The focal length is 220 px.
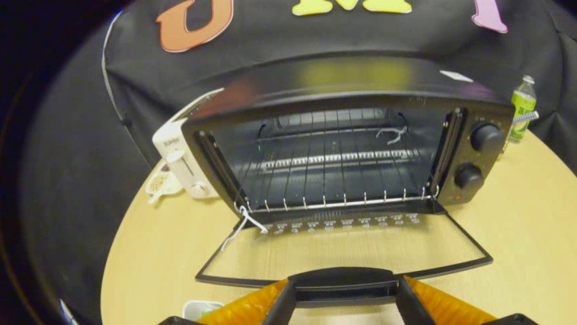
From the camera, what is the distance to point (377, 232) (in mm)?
256

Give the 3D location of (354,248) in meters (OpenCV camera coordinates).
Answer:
(0.079, 0.121, 0.245)

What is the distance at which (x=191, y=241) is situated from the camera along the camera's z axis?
31.9 centimetres

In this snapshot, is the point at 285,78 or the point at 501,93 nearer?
the point at 285,78

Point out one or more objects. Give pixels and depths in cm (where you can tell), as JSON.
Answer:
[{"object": "wire rack", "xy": [328, 182]}, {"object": "green bottle", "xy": [522, 109], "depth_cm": 26.5}, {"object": "white appliance", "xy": [183, 155], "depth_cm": 32.2}, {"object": "wooden table", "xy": [544, 242]}]

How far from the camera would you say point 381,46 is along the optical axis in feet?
1.817

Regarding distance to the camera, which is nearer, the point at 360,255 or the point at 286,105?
the point at 286,105

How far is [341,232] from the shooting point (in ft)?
0.886

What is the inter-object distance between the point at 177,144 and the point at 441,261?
1.347ft

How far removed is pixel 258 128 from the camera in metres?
0.362

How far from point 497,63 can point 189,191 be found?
3.396 ft

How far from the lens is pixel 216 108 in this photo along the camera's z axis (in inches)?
8.33

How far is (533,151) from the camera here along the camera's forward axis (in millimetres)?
307

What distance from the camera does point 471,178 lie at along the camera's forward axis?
0.184m

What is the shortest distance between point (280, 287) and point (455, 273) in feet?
0.689

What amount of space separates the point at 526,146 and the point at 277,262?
66.7cm

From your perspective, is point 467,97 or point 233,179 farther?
point 233,179

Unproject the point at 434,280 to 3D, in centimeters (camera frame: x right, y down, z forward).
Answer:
(16.0, 14.9, 17.5)
